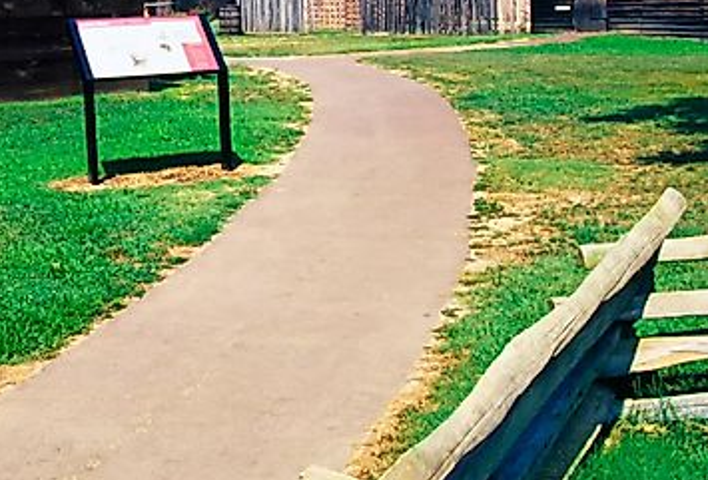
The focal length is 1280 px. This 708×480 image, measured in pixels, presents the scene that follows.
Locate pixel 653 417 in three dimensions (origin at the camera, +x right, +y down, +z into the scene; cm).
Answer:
(132, 78, 574)

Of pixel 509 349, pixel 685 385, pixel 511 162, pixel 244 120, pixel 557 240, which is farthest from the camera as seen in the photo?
pixel 244 120

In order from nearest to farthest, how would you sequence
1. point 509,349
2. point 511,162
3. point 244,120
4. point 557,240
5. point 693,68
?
point 509,349 → point 557,240 → point 511,162 → point 244,120 → point 693,68

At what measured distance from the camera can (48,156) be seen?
13896 millimetres

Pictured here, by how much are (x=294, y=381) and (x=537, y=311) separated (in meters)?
1.67

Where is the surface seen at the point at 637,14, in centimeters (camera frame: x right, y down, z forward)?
(742, -591, 3333)

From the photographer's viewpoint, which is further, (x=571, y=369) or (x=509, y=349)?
(x=571, y=369)

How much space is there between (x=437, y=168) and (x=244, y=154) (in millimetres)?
2331

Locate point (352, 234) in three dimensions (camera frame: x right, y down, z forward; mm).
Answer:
(-16, -50, 9817)

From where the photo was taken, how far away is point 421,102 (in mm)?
18351

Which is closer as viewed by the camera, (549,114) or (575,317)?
(575,317)

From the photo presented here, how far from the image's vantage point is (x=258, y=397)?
6.27 metres

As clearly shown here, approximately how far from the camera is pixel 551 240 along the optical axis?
30.8ft

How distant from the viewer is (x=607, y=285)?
194 inches

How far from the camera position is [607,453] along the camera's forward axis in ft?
17.6

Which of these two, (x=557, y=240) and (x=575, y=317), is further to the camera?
(x=557, y=240)

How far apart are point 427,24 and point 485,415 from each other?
33329 mm

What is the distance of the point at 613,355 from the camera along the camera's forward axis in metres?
5.47

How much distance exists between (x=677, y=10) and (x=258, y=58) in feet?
37.9

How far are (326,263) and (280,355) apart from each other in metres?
2.05

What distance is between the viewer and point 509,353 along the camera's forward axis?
408 centimetres

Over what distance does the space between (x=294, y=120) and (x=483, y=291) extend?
356 inches

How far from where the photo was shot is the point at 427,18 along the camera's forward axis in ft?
119
